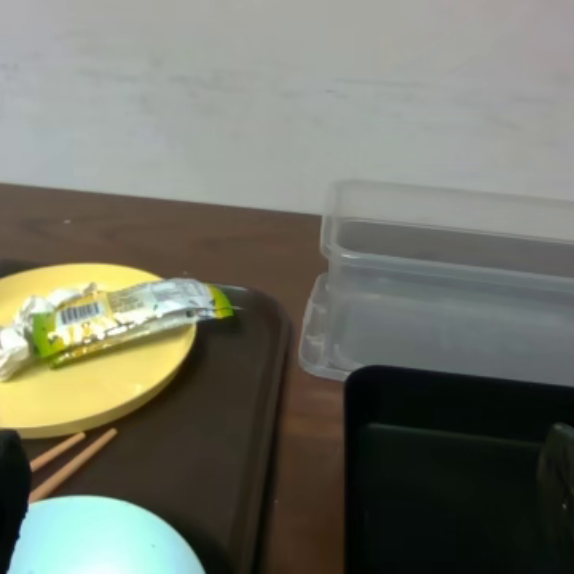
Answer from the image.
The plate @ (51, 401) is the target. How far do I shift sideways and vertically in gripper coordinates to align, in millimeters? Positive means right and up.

-142, -133

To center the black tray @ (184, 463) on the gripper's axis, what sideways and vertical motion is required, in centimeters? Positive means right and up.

-5.2, -14.6

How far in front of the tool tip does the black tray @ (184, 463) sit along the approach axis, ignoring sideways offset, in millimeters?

156

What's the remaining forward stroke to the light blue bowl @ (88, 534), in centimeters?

8.3

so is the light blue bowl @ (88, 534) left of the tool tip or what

yes

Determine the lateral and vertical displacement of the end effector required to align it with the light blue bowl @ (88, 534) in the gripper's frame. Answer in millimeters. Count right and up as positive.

-79, -117

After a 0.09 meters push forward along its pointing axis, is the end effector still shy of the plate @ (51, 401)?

yes

